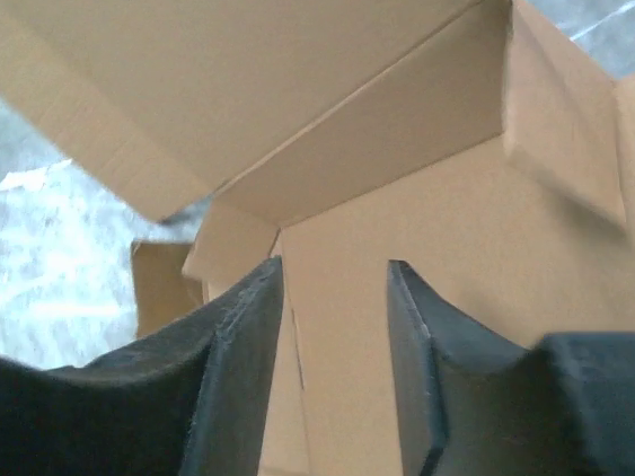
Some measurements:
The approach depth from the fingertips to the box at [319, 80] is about 9 centimetres.
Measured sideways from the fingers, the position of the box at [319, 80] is 1 centimetre left.
